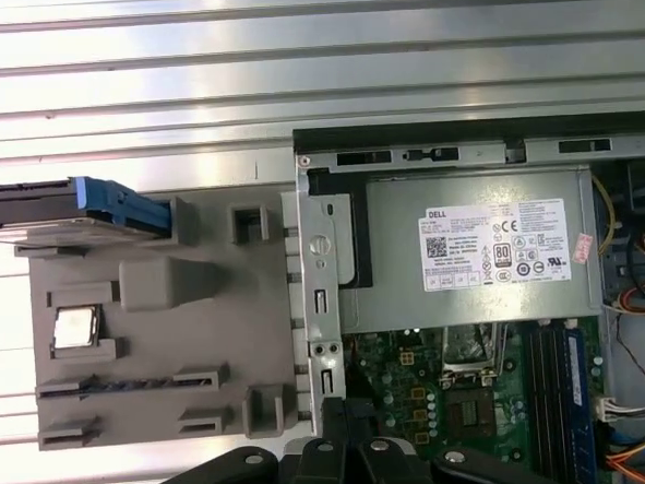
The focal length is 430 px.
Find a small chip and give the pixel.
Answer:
[75, 328]

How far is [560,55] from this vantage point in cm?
39.5

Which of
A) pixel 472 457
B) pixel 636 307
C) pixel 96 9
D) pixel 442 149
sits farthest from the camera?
pixel 96 9

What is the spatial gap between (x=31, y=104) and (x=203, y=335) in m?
0.257

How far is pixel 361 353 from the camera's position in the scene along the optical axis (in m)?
0.355

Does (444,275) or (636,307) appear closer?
(444,275)

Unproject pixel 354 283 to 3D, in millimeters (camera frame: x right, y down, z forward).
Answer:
(15, 20, 209)

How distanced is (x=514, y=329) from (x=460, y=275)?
175 millimetres

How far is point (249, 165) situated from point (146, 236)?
0.111m

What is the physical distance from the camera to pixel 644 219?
321 mm

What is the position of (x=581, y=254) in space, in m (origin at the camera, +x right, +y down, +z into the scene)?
(0.134, 0.006, 0.224)

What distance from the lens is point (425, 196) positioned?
0.731ft

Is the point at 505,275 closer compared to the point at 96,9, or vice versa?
the point at 505,275

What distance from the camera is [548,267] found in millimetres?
223

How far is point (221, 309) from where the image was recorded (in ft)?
1.199

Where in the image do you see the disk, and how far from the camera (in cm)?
(75,209), 22.0 cm

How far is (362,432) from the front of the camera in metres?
0.126

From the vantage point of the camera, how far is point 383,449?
0.358 feet

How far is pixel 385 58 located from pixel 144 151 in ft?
0.754
